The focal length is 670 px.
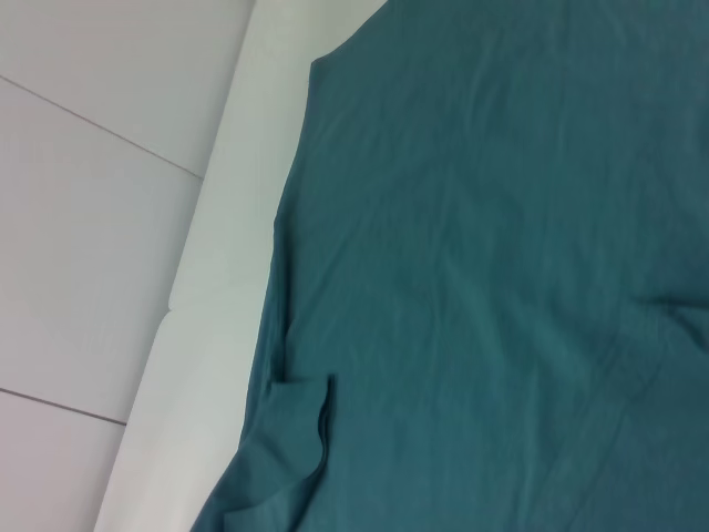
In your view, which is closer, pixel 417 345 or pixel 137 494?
pixel 417 345

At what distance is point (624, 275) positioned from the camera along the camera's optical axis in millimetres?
349

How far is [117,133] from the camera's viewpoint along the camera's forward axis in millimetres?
960

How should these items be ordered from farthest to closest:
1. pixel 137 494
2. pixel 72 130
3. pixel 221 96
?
pixel 221 96
pixel 72 130
pixel 137 494

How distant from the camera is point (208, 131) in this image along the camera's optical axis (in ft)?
3.441

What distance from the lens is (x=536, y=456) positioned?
0.350 metres

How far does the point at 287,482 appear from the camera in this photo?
1.673 ft

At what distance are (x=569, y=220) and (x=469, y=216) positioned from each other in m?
0.090

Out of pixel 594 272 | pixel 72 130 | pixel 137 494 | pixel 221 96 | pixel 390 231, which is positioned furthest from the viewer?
pixel 221 96

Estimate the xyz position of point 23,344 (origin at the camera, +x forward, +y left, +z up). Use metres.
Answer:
(0.828, 0.412, -0.093)

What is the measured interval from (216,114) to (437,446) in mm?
790

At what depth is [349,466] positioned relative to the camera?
1.547ft

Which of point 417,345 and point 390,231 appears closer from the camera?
point 417,345

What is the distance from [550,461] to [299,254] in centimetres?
36.9

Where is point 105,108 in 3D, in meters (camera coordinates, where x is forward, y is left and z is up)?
(0.956, 0.361, 0.226)

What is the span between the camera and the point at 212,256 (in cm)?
86.0

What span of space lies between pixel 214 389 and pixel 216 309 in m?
0.113

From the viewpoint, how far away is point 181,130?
1020 millimetres

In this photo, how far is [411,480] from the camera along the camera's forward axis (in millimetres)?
417

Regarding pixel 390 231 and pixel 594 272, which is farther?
pixel 390 231

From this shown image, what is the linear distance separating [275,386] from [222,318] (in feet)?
0.677

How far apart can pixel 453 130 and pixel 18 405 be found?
2.043 feet

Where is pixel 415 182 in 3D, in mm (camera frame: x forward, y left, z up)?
(542, -44, 70)
